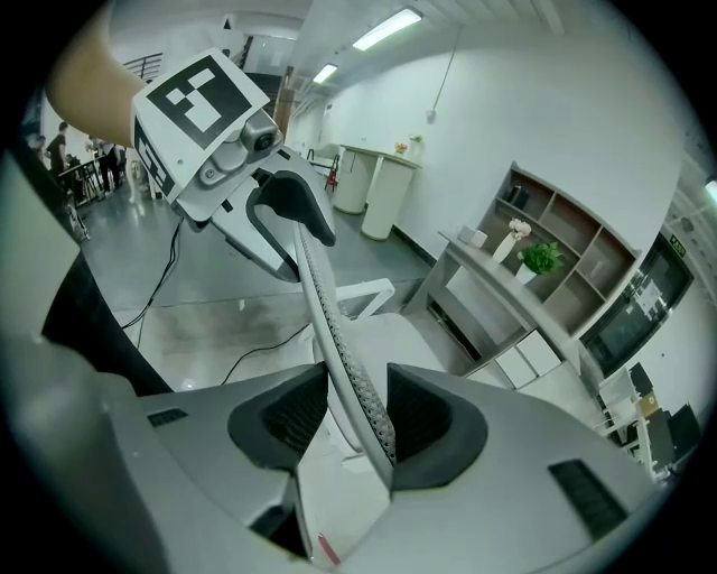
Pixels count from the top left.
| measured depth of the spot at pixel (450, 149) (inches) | 43.4 |
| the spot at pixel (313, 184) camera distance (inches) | 6.0 |
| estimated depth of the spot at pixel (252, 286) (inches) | 31.7 |
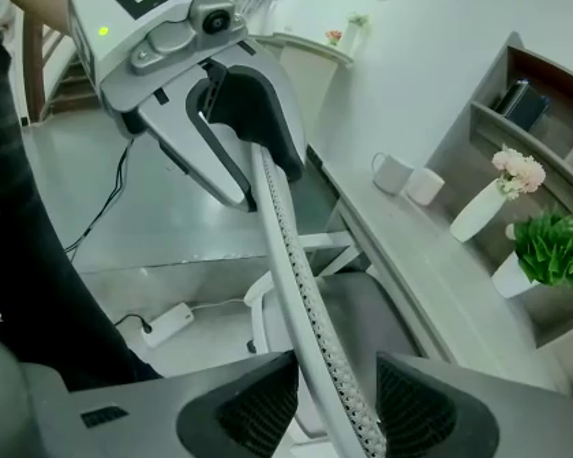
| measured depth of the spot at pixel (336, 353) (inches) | 3.6 |
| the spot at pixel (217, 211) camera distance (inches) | 38.3 |
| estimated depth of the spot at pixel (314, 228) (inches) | 40.4 |
